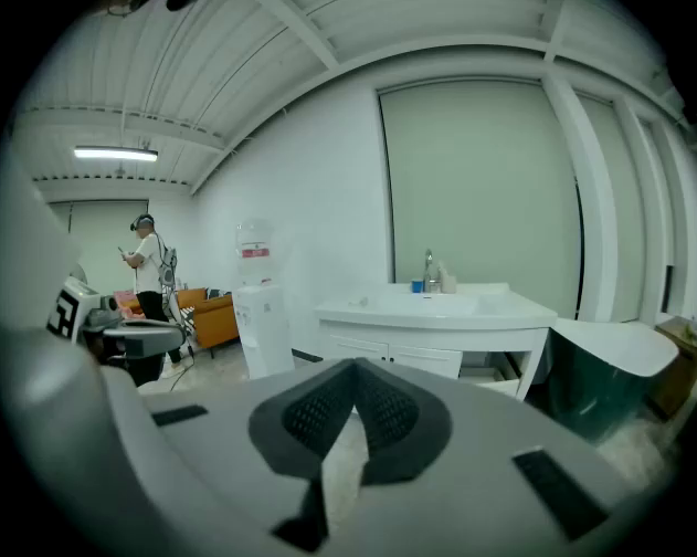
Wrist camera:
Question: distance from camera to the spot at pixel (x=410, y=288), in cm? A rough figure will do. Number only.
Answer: 102

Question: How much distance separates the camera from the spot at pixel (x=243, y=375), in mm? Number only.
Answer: 1380

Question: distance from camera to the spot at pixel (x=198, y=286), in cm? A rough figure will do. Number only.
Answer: 301

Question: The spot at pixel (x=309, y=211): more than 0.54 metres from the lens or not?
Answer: Yes

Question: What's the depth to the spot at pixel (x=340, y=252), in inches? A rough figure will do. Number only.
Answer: 49

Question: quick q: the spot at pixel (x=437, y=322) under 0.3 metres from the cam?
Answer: No

